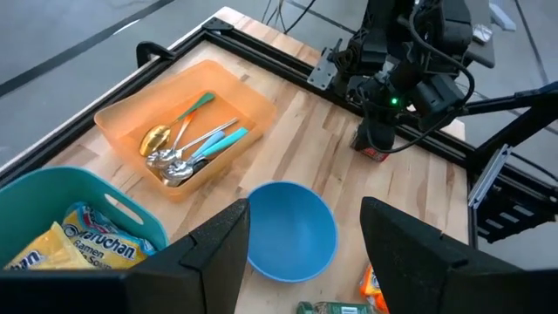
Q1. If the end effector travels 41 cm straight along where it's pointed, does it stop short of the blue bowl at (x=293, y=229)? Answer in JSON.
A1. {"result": false}

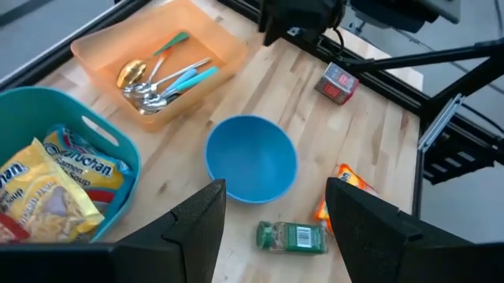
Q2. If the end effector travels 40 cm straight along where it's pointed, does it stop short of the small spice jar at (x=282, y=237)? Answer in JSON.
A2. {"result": false}

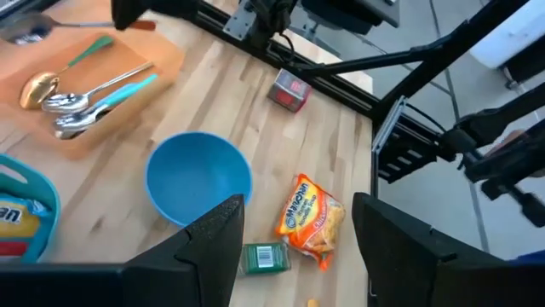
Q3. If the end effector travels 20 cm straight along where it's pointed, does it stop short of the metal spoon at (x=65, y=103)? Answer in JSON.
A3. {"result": true}

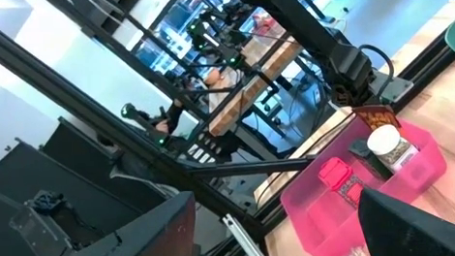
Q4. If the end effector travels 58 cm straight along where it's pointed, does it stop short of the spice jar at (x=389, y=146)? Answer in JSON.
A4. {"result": false}

